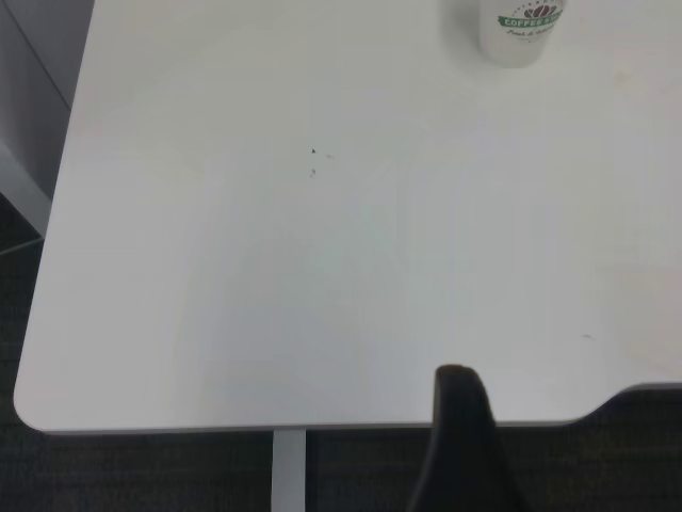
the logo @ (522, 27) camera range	0.547 meters
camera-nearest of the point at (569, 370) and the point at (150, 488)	the point at (569, 370)
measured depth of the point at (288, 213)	0.542 meters
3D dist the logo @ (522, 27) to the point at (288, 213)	0.249 meters
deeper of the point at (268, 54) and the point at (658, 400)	the point at (658, 400)
